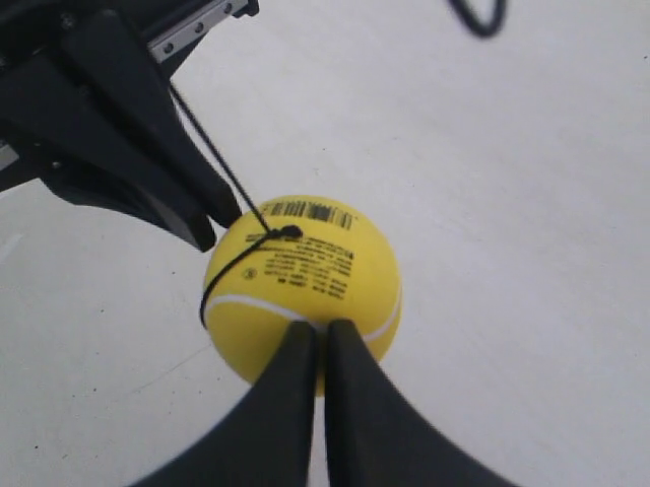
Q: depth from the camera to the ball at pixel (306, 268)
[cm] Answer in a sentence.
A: The ball at pixel (306, 268) appears at a camera distance of 11.8 cm.
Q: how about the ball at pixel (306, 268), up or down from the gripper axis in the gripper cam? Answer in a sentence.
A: The gripper, to aim squarely at the ball at pixel (306, 268), must move in the image up.
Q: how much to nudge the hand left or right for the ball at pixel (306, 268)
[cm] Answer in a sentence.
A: The left/right displacement of the ball at pixel (306, 268) relative to the tool tip is 0.4 cm to the left.
